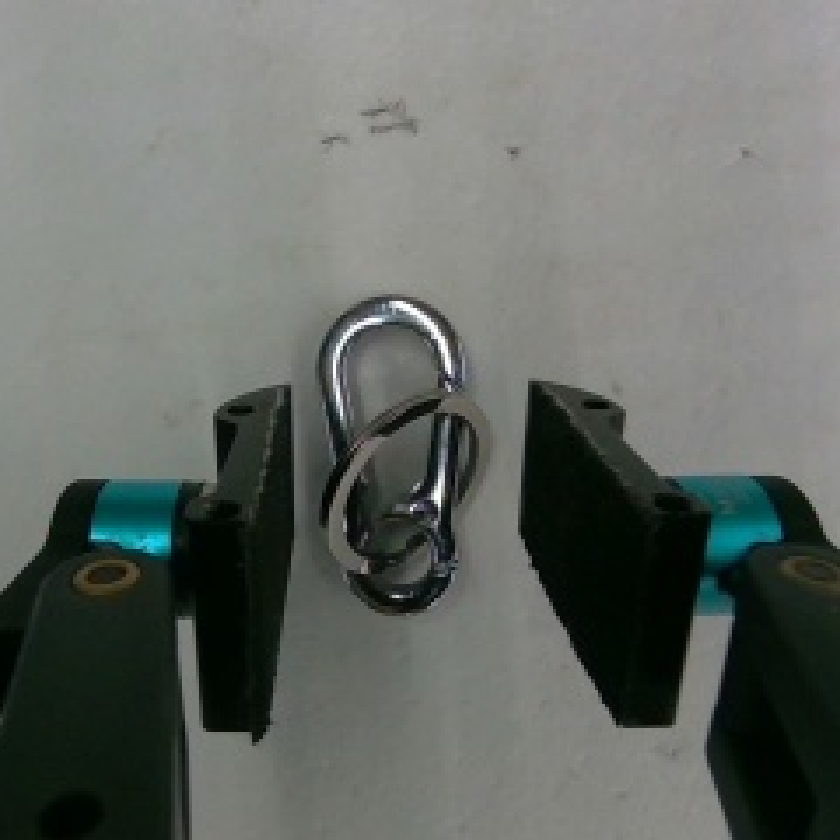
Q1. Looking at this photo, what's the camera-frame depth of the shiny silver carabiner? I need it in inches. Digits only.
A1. 4.7

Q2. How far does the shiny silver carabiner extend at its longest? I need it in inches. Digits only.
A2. 1.9

